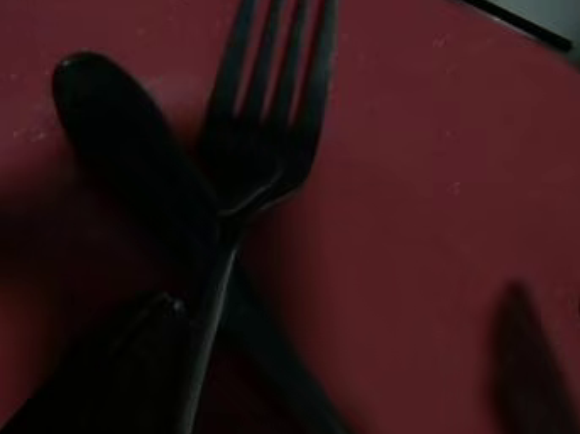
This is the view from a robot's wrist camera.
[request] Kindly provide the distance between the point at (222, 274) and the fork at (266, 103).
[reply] I'd say 4.1 cm.
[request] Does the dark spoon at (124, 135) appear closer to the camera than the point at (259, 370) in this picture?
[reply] No
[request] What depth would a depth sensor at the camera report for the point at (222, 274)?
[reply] About 12.1 cm from the camera.
